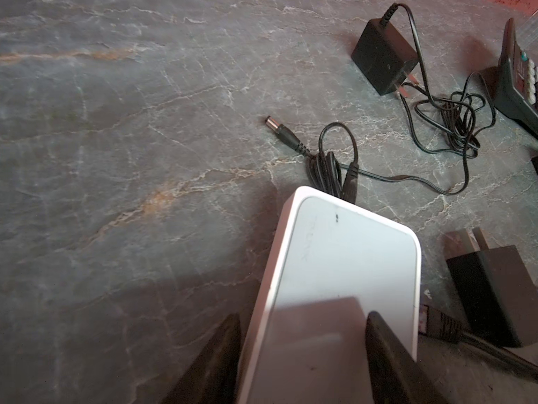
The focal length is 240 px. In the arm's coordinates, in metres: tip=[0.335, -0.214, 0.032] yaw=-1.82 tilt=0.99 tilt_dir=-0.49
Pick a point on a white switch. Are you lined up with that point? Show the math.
White switch: pixel (341, 261)
Where the gripper would land if lowered straight down: (301, 329)
Offset right in the image ~ 0.014 m
Offset up in the image ~ 0.023 m
Image right, in the arm's axes = (cos(yaw), sin(yaw)) = (cos(-1.82), sin(-1.82)) = (-0.247, -0.969)
Image up, in the arm's axes = (-sin(yaw), cos(yaw)) = (0.969, -0.247)
Move = offset right * image right + offset up * image up = 0.014 * (-0.247, -0.969) + 0.023 * (0.969, -0.247) = (0.019, -0.019) m
Goal = tip + move = (0.335, -0.214) + (0.019, -0.019) = (0.354, -0.233) m
Distance to move = sqrt(0.019**2 + (-0.019)**2) = 0.027 m
Lined up (within 0.02 m)? 0.027 >= 0.02, so no
